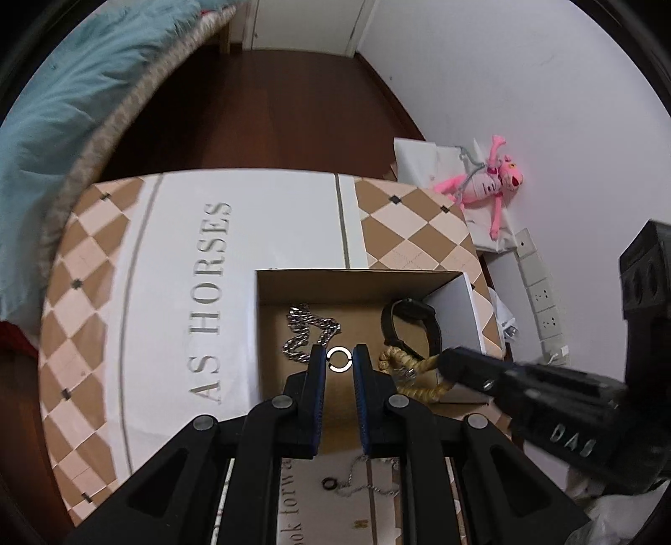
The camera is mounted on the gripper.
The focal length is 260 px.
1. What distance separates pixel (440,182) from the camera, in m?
0.752
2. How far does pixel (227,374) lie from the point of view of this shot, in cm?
19.5
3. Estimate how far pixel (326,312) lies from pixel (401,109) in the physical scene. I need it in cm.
145.0
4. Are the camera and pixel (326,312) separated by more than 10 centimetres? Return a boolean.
True
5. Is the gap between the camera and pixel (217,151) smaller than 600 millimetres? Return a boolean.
False
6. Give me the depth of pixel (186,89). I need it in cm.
96.5
